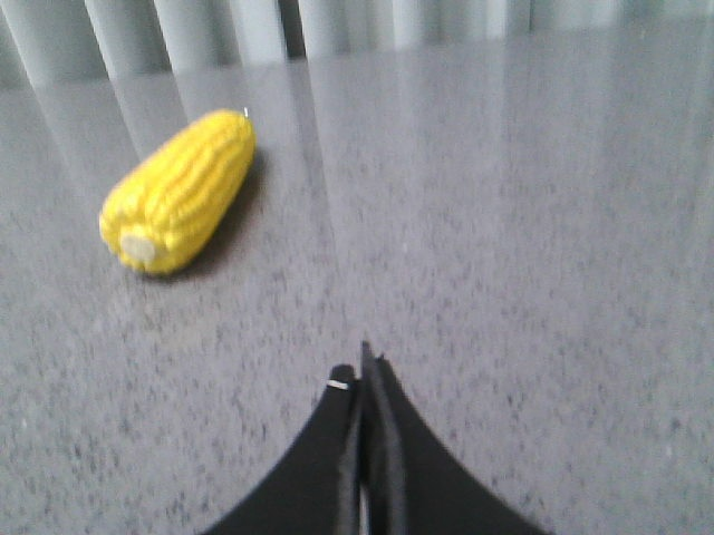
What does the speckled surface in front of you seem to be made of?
It looks like granite or a similar speckled stone.
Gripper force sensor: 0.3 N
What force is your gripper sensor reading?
My gripper force sensor reads 0.3 N.
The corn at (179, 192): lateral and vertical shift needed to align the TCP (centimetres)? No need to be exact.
9 cm left and 0 cm up should do it.
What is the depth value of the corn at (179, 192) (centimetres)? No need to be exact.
Around 28 cm.
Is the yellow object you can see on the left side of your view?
Yes, on the left.
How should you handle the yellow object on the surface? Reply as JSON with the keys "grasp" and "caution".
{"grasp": "close the gripper across its narrower width, near the middle", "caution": "use gentle force, since its rounded shape could roll or slip"}
